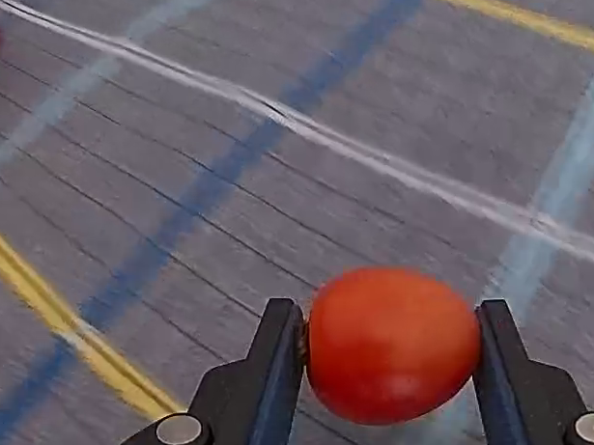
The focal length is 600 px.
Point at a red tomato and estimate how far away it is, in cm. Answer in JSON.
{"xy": [391, 338], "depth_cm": 10.3}
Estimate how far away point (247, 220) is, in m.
0.194
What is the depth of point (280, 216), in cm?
19.5
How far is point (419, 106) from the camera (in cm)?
23.0
